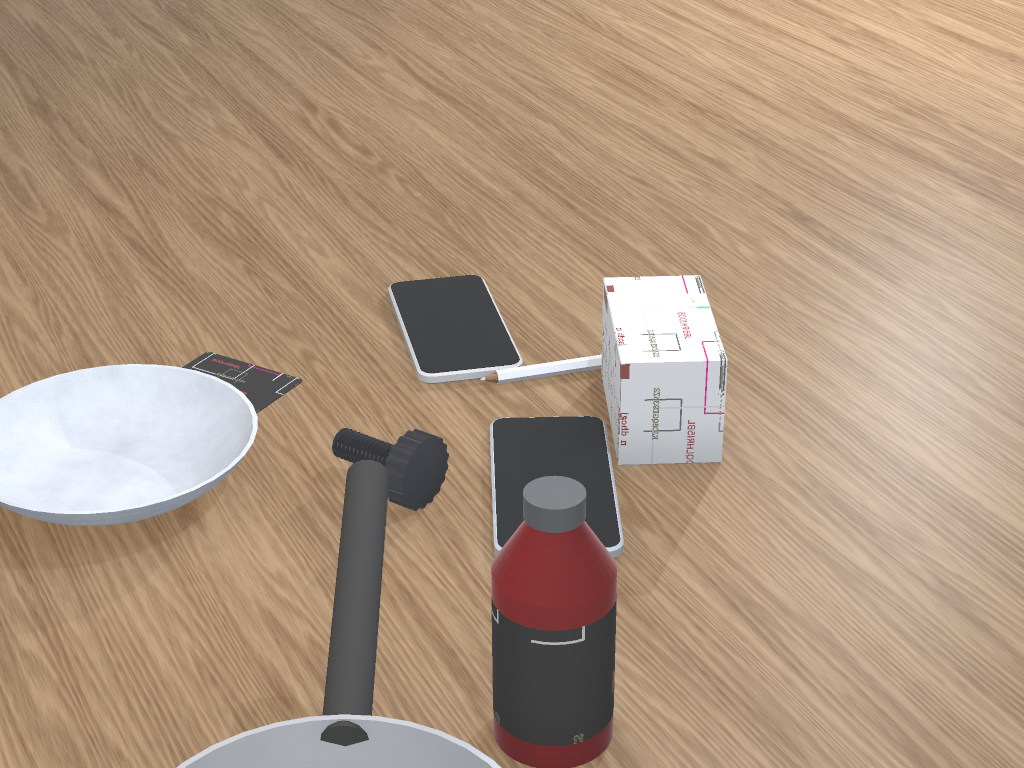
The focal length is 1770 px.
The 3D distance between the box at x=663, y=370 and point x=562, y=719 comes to 30.0cm.
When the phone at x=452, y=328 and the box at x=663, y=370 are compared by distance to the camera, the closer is the box.
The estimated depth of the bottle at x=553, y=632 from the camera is 83.7cm.
